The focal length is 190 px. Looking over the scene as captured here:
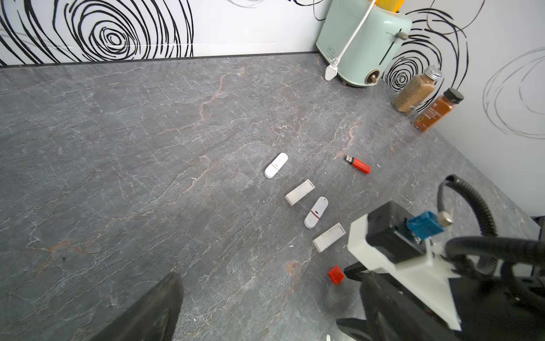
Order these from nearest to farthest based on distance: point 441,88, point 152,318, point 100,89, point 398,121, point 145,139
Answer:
point 152,318
point 145,139
point 100,89
point 398,121
point 441,88

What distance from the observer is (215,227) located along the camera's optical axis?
251mm

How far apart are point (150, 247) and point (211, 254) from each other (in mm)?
69

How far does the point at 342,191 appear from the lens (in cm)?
34.7

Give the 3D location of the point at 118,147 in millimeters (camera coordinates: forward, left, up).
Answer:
(269, 215, 34)

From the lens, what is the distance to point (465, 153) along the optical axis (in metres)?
0.582

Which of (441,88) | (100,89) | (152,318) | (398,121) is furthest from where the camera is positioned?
(441,88)

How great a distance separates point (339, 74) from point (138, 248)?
1.907 ft

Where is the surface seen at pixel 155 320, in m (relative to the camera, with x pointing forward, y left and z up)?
(0.075, 0.045, -0.054)

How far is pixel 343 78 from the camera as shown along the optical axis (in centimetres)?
53.7

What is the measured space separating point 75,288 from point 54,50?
0.372 metres

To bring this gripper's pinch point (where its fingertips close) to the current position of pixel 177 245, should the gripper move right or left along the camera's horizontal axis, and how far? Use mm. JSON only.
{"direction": "left", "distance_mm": 111}

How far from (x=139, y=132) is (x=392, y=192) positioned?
18.32 inches

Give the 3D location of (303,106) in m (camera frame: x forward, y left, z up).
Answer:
(0.444, -0.075, 0.143)

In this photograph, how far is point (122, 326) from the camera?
0.062 metres

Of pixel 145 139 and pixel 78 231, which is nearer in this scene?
pixel 78 231

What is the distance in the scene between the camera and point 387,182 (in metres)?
0.395

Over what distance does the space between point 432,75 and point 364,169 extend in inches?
13.31

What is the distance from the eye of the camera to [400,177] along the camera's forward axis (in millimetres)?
415

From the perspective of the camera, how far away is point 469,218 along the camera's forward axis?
0.411 m

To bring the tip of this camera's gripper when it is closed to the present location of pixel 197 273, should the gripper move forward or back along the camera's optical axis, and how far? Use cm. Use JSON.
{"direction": "forward", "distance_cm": 12.5}

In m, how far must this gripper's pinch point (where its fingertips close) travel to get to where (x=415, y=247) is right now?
0.114

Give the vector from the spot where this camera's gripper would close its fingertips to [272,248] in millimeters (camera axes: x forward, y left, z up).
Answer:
(164, -3, -46)

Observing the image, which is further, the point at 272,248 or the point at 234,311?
the point at 272,248

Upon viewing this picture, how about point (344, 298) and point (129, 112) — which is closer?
point (344, 298)

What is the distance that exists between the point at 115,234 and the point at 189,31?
40.8cm

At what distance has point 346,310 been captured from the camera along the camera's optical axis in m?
0.246
